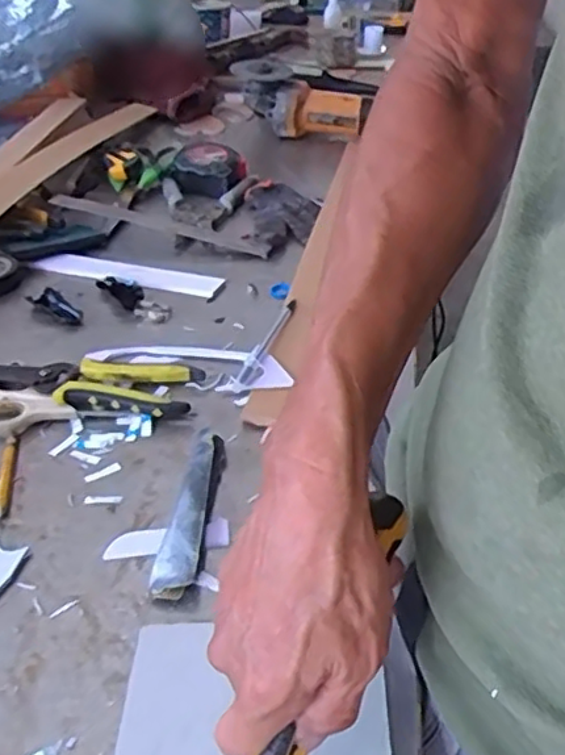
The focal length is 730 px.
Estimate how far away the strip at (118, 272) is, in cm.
74.4
